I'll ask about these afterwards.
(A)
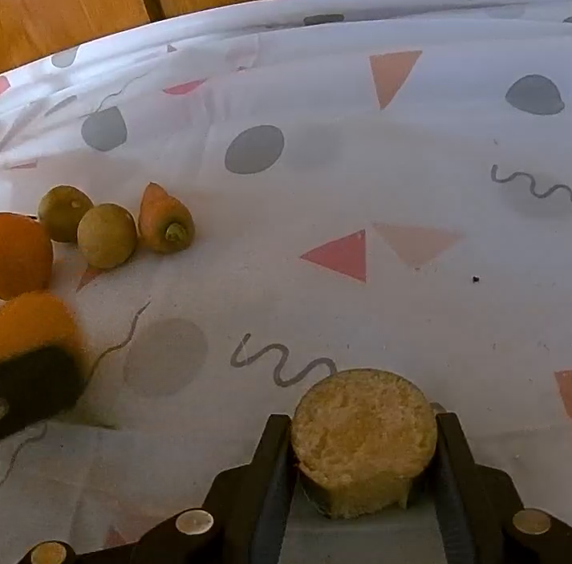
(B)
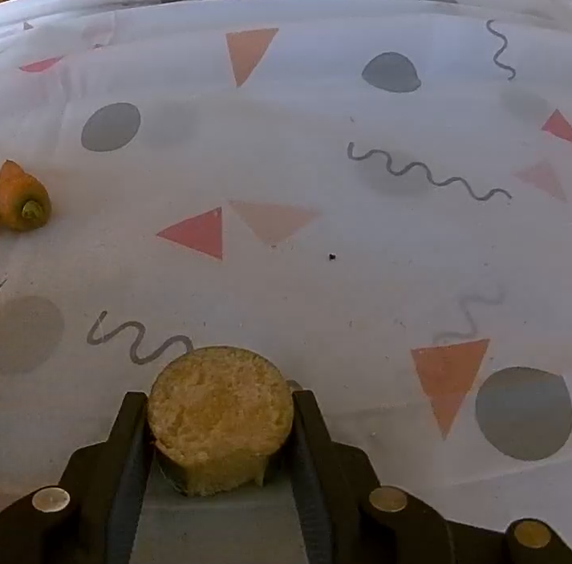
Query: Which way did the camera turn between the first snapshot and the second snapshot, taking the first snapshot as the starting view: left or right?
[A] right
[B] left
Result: A
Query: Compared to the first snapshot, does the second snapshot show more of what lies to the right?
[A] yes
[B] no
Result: A
